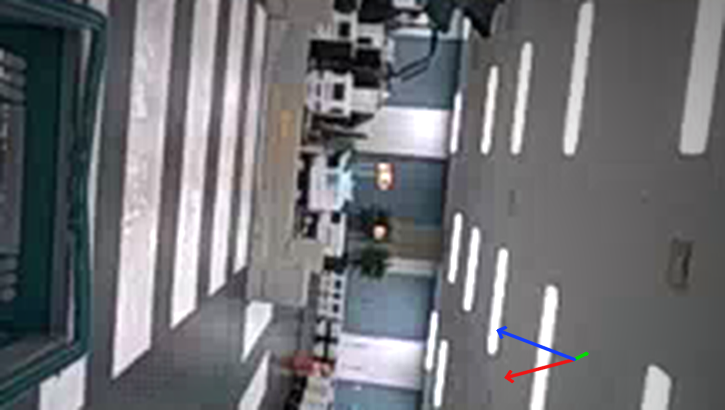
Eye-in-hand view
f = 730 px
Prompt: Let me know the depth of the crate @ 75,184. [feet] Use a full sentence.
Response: The crate @ 75,184 appears at a camera distance of 1.3 feet.

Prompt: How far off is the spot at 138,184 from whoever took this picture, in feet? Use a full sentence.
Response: Looking through the camera, the spot at 138,184 is about 10.6 feet away.

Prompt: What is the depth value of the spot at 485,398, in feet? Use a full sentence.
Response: The spot at 485,398 is at a depth of 29.3 feet.

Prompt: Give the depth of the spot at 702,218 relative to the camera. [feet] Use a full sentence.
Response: The z-distance from the camera to the spot at 702,218 is 12.9 feet.

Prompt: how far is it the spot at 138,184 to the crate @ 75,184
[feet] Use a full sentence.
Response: The distance from the spot at 138,184 to the crate @ 75,184 is 9.8 feet.

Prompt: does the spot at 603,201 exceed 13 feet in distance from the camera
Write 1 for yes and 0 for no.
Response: 1

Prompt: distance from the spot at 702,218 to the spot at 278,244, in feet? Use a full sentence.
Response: From the spot at 702,218 to the spot at 278,244 it is 13.9 feet.

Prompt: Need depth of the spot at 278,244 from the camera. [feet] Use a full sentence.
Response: Looking through the camera, the spot at 278,244 is about 23.9 feet away.

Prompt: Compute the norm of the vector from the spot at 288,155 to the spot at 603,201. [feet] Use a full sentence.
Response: In the real scene, the spot at 288,155 and the spot at 603,201 are separated by 10.7 feet, point to point.

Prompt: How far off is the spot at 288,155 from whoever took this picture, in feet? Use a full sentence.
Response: The estimated depth of the spot at 288,155 from the camera is 25.0 feet.

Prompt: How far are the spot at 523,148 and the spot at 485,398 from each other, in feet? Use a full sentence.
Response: The actual distance between the spot at 523,148 and the spot at 485,398 is close to 9.8 feet.

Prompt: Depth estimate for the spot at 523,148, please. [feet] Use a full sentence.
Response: From the lens, the spot at 523,148 is about 28.4 feet away.

